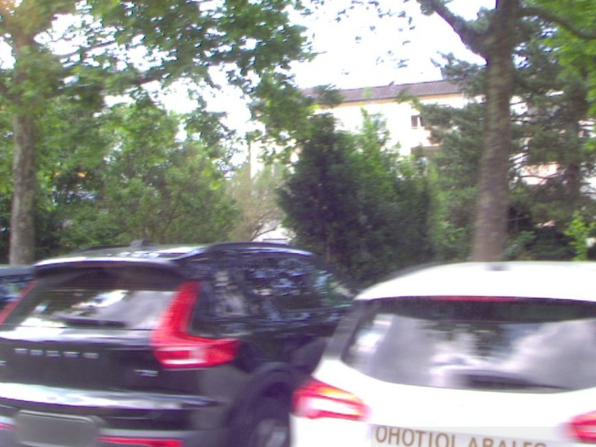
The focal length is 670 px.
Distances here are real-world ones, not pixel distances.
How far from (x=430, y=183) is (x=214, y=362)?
44.0ft

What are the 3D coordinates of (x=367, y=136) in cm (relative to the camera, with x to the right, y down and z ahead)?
(182, -216, 1755)

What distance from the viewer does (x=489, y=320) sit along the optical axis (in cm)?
263

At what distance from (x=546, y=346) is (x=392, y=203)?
581 inches

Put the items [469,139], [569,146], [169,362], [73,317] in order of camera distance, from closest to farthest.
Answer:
1. [169,362]
2. [73,317]
3. [569,146]
4. [469,139]

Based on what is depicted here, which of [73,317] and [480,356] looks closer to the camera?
[480,356]

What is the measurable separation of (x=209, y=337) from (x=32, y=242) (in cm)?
1165

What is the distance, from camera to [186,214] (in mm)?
22818

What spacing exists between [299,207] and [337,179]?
1.06 m

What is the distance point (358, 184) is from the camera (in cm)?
1600

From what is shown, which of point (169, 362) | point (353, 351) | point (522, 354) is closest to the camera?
point (522, 354)

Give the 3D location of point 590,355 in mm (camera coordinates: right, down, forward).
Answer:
(1092, 473, 2448)

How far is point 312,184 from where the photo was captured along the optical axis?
50.5ft

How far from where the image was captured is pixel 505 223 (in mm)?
9365

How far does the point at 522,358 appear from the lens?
2448 millimetres

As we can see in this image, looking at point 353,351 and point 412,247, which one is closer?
point 353,351

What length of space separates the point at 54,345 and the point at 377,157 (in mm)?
15508

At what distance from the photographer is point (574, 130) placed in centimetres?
2296

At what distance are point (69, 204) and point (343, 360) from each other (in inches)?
1568

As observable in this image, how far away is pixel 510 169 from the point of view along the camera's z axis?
936cm

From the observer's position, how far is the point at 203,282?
12.7 feet

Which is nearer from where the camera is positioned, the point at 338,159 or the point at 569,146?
the point at 338,159

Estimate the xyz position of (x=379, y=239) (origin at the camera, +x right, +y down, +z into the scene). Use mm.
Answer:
(1968, 381, 16183)
